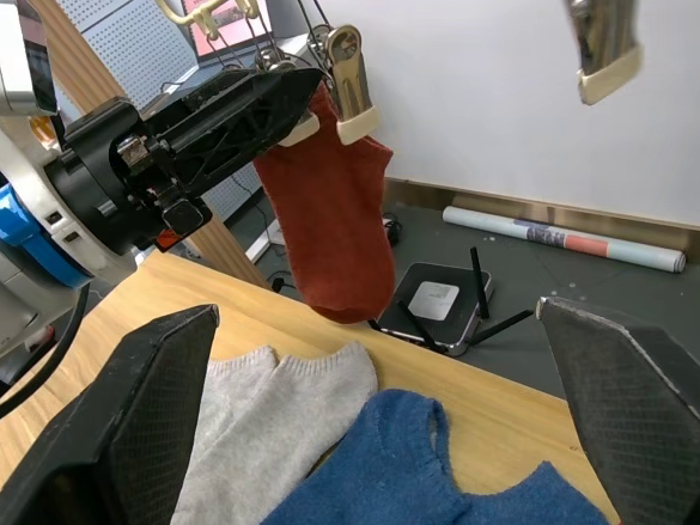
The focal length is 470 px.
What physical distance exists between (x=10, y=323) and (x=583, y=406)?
0.205m

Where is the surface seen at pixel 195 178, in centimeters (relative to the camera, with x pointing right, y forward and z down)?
(-6.1, 18.3, -3.3)

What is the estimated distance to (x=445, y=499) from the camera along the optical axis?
26.3cm

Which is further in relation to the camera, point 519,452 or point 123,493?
point 519,452

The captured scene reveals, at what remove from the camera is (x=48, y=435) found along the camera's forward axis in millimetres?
61

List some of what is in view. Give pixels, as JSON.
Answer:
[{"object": "hanging rust sock", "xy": [329, 226]}]

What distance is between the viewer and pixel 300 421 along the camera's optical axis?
1.092ft

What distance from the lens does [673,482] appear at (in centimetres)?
6.4

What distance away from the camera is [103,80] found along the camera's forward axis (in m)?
0.476

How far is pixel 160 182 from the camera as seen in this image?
0.185m

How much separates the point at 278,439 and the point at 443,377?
0.125 metres

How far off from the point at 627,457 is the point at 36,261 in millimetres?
207

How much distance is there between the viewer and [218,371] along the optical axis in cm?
40.8

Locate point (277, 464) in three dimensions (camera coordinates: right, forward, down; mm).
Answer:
(-50, 316, 138)

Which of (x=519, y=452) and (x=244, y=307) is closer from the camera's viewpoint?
(x=519, y=452)

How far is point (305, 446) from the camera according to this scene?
12.47 inches

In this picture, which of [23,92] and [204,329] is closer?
[204,329]

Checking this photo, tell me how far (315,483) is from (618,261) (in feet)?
3.396
